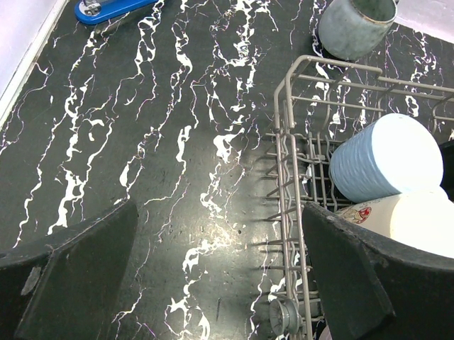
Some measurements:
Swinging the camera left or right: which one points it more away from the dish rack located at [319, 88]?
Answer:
left
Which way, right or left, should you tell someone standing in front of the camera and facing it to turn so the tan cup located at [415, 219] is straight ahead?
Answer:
left
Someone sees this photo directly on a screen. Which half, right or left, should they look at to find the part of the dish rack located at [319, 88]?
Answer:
right
